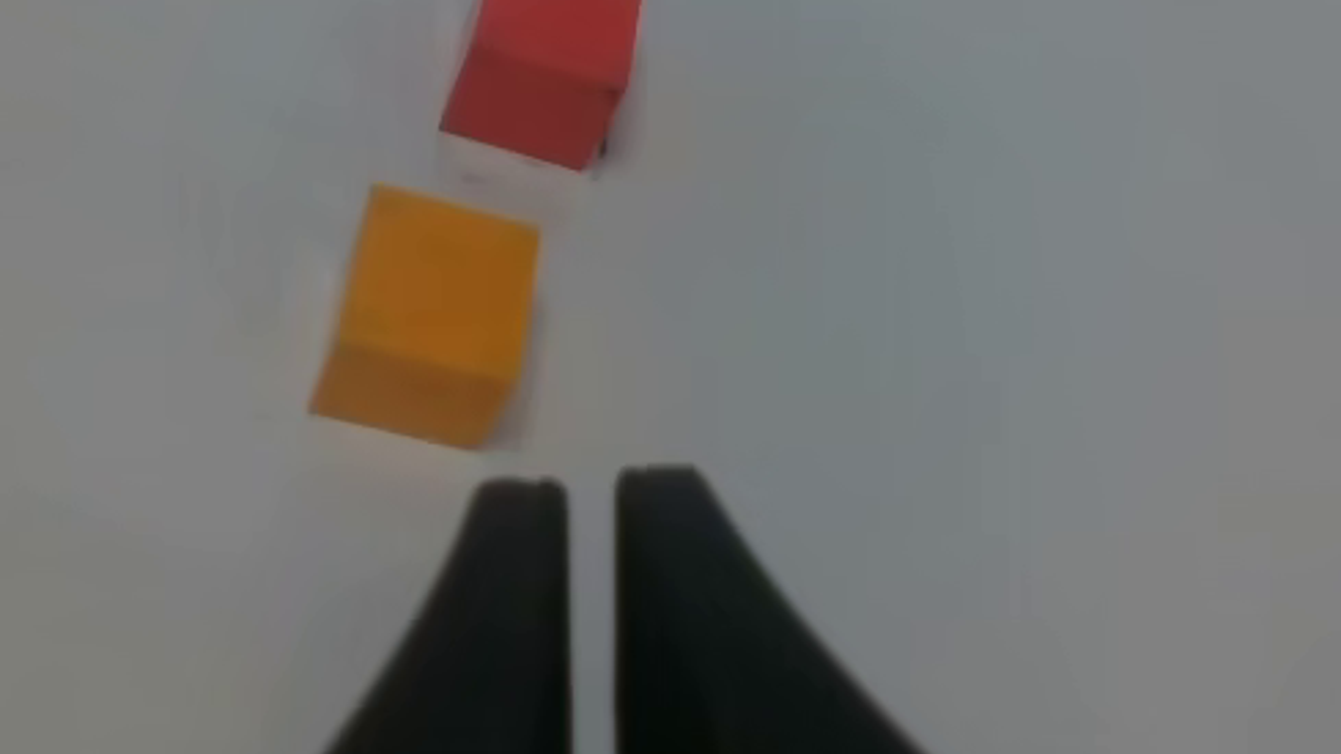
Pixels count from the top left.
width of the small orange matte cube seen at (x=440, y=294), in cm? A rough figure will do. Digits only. 4
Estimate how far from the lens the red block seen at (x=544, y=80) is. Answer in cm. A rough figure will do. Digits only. 40
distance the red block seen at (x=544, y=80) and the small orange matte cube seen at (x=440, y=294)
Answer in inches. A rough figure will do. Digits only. 3
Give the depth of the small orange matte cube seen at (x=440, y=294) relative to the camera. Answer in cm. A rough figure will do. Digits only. 36
